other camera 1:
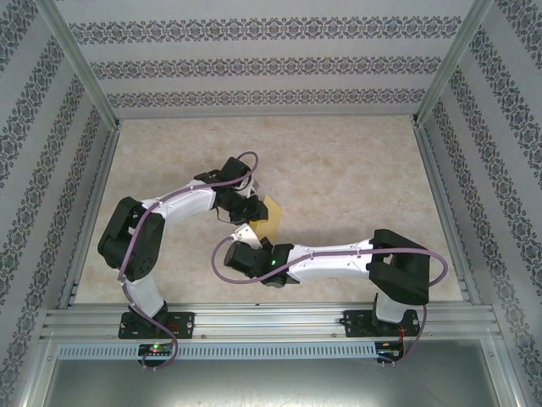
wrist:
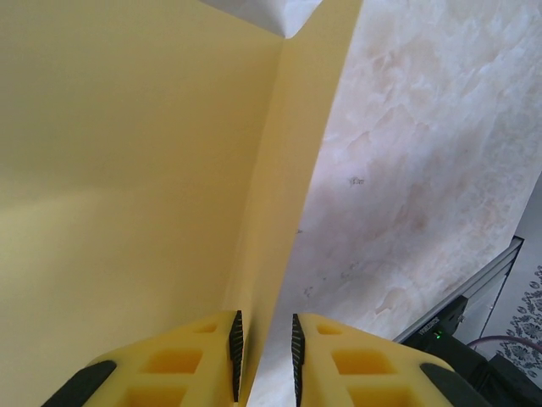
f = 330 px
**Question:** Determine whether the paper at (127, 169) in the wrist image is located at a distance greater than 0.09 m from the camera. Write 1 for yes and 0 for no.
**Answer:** 1

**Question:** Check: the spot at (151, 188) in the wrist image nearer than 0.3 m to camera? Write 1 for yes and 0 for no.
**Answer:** 1

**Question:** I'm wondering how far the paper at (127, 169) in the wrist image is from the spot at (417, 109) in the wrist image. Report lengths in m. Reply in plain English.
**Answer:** Just about 0.187 m.

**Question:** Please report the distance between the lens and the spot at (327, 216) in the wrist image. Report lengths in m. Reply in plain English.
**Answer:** Somewhere near 0.204 m.

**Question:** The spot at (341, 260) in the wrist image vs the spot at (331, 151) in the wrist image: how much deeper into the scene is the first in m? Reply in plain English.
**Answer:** The spot at (341, 260) in the wrist image sits 0.051 m further back.

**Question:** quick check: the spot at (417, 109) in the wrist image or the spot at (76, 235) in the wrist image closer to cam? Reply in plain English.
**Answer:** The spot at (76, 235) in the wrist image, by the look of it.

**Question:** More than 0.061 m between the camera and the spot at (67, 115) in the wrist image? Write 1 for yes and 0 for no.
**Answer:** 1

